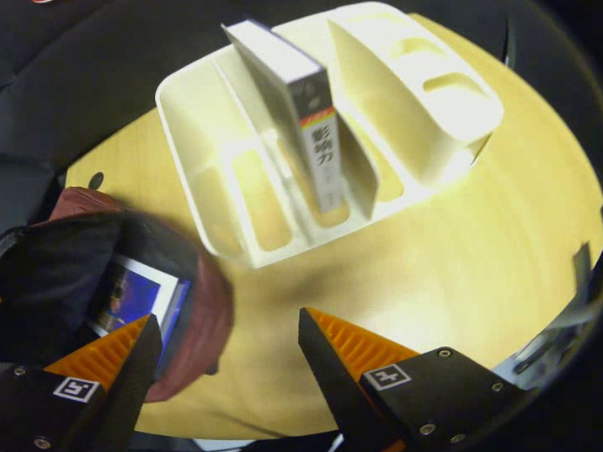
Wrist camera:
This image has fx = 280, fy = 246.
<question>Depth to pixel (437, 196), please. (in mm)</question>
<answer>I'd say 334mm.</answer>
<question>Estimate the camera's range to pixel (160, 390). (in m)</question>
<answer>Roughly 0.255m from the viewpoint.</answer>
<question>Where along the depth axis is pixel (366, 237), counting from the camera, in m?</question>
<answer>0.338m or so.</answer>
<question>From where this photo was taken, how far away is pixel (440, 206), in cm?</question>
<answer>It's roughly 33.2cm from the lens.</answer>
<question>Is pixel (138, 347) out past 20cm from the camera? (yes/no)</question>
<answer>No</answer>
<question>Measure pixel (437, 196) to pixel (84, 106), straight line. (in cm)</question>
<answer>Around 64.7cm, point to point.</answer>
